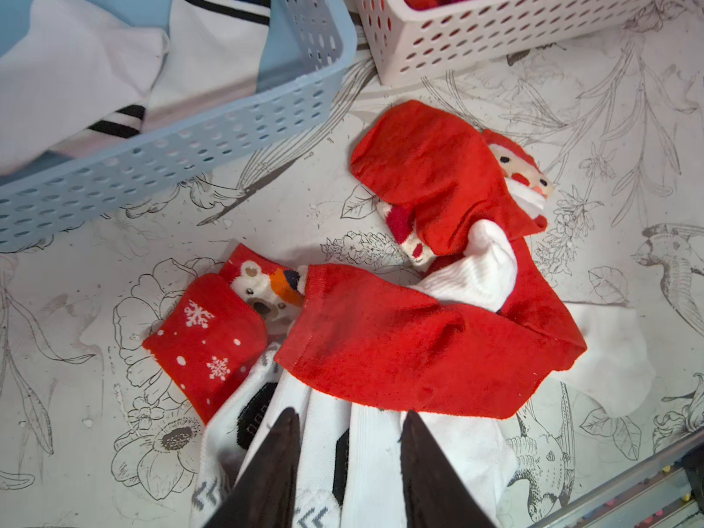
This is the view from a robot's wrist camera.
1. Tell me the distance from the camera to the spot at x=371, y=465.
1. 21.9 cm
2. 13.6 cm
1
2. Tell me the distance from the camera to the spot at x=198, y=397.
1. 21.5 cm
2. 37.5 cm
1
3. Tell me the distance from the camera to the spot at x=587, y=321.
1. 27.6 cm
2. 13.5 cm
1
